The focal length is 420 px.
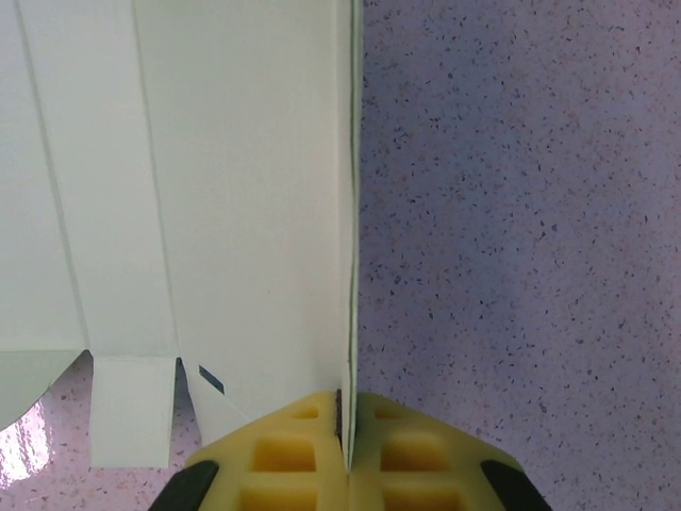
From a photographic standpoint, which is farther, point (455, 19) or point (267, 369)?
point (455, 19)

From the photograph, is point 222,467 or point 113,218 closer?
point 222,467

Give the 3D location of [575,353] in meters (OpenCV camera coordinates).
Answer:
(0.143, 0.058, 0.254)

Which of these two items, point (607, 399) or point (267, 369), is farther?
point (607, 399)

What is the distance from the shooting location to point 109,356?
7.14 inches

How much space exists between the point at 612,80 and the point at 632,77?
1.6 cm

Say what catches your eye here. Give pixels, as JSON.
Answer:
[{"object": "green sheet", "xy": [214, 192]}]

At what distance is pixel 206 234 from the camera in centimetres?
15.0

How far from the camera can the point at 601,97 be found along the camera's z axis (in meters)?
0.261

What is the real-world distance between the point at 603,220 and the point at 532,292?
0.068 meters

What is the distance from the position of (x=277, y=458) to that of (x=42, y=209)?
0.156 metres

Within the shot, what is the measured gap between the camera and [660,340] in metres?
0.268

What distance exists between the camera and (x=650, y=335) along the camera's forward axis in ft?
0.874

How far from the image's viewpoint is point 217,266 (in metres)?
0.147

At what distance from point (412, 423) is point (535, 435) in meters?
0.216

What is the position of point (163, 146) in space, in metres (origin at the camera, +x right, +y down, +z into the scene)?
(-0.069, -0.044, 0.161)

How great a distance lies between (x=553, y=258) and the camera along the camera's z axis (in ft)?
0.826

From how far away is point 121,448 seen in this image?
170 millimetres
